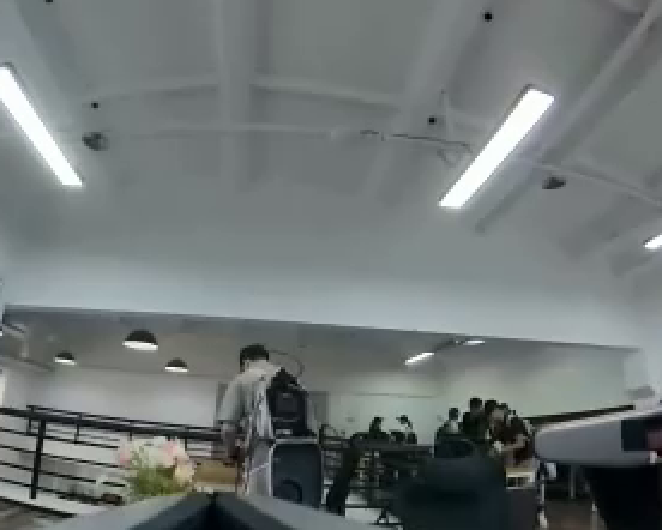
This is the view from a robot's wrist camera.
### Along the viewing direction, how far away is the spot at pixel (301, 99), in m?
Maybe 3.185 m.

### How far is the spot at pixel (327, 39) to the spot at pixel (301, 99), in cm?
I get 61.6 cm.

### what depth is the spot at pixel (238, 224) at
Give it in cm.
The spot at pixel (238, 224) sits about 382.1 cm away.

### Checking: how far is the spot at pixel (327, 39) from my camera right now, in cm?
The depth is 269.3 cm.

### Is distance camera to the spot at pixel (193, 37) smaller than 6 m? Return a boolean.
True

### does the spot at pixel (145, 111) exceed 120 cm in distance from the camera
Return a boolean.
True

